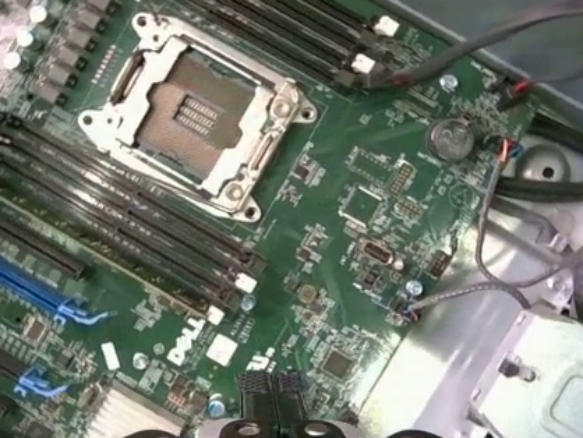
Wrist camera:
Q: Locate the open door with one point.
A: I can't spot any open door.
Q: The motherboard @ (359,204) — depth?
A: I'd say 27.6 centimeters.
